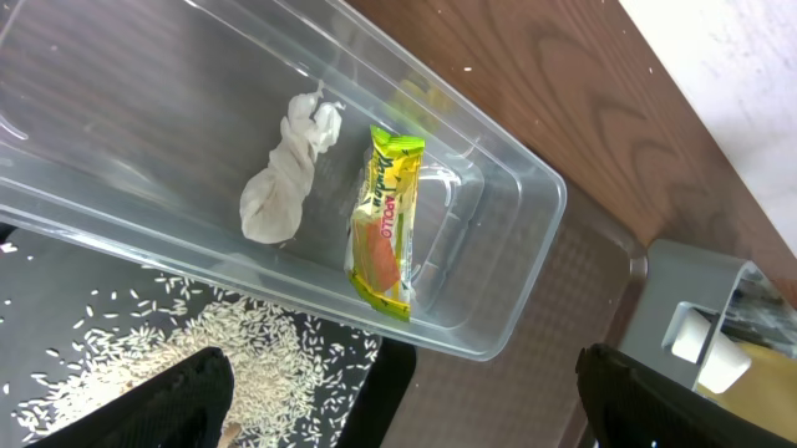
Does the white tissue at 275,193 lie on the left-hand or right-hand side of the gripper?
left
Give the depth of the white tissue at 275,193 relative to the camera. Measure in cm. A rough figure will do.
25 cm
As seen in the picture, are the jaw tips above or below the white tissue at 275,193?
below
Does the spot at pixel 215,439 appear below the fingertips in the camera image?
yes
